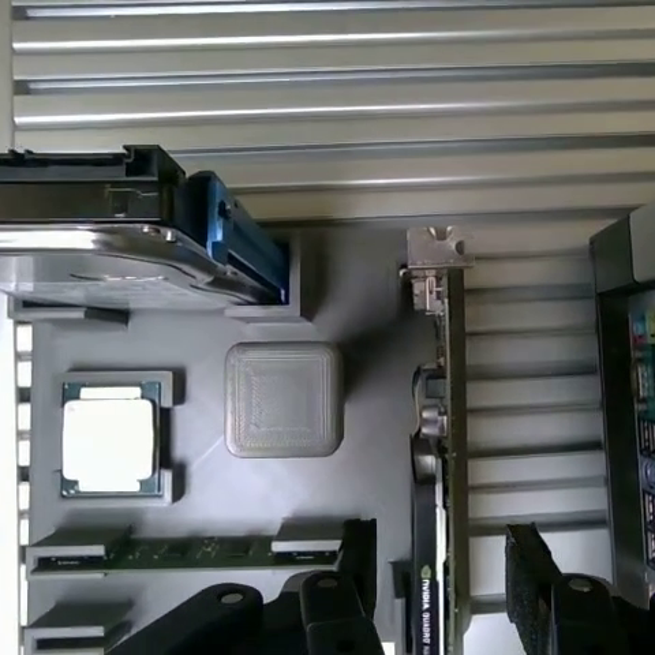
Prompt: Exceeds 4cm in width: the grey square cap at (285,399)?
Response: No.

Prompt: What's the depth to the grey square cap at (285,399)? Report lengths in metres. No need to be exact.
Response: 0.13m.

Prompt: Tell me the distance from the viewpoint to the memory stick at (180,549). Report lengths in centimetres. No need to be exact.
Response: 25cm.

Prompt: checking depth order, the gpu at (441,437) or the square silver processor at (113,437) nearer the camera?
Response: The gpu.

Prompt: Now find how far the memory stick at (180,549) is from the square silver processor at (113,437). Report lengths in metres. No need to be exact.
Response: 0.06m.

